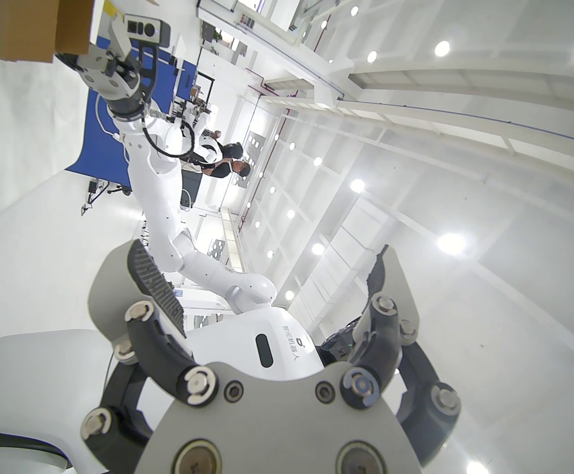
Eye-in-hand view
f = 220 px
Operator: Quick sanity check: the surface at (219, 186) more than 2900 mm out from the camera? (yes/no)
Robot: Yes.
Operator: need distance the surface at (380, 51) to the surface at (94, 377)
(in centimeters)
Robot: 594.1 cm.
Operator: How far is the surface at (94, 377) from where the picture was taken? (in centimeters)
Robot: 30.8 cm.
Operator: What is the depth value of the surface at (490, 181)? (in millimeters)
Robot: 2787 mm.
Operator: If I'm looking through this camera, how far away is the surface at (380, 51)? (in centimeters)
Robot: 403.2 cm.
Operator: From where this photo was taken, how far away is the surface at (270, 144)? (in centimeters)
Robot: 768.7 cm.
